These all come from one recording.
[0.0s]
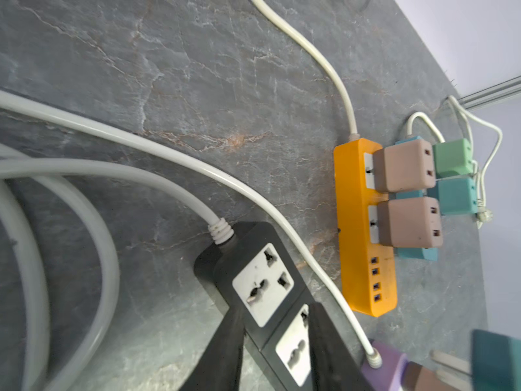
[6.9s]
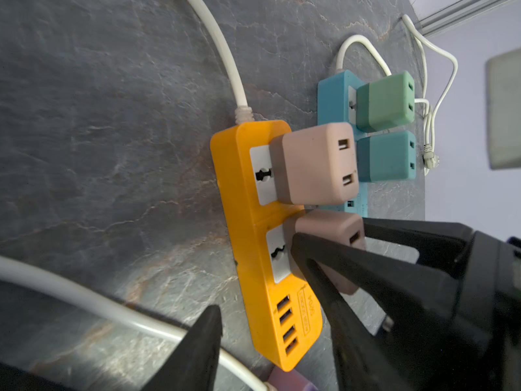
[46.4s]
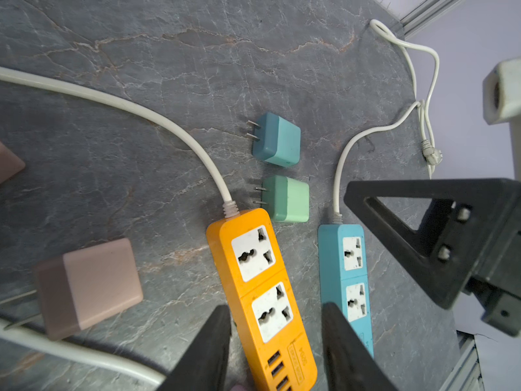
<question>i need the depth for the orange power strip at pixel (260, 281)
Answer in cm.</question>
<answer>18.3</answer>
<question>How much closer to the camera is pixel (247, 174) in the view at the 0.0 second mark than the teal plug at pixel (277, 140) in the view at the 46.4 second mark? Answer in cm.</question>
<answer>4.3</answer>
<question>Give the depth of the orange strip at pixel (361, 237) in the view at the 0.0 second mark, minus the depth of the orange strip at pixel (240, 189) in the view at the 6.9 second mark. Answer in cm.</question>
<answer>7.1</answer>
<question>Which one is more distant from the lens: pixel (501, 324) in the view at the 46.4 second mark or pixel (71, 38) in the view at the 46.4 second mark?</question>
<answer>pixel (71, 38) in the view at the 46.4 second mark</answer>
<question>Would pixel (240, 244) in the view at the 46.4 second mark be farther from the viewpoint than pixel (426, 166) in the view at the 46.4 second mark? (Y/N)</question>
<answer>N.</answer>
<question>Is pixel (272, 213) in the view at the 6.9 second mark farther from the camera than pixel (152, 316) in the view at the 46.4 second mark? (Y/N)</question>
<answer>N.</answer>
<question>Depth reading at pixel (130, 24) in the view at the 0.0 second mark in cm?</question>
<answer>14.0</answer>
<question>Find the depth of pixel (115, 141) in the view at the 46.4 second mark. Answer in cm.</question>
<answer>17.1</answer>
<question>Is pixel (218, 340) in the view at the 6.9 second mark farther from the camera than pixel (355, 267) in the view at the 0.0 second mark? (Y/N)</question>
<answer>N.</answer>
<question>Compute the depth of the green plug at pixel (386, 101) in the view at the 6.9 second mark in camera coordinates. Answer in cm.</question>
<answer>19.3</answer>
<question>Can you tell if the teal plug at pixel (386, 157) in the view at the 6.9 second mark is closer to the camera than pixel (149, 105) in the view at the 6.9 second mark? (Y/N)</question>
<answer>N.</answer>
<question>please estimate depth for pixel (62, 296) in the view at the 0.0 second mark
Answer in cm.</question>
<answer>11.1</answer>
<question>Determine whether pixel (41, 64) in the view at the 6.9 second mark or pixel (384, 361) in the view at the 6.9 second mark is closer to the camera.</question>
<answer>pixel (384, 361) in the view at the 6.9 second mark</answer>
